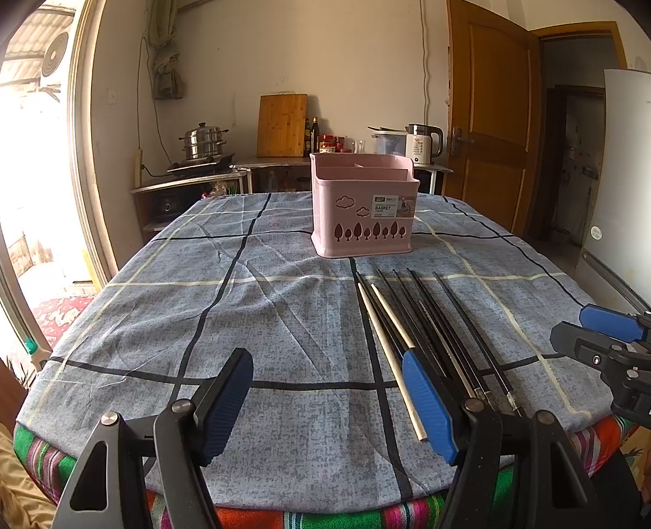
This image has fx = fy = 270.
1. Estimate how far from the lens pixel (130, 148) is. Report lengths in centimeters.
About 113.5 cm
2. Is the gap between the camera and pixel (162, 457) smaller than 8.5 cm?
Yes
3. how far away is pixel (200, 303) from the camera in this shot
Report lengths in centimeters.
About 27.7 cm
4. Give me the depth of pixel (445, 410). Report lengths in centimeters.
About 6.7 cm
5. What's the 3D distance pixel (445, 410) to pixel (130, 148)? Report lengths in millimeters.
About 1740 mm
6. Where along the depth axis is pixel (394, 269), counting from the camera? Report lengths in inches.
About 13.5 in
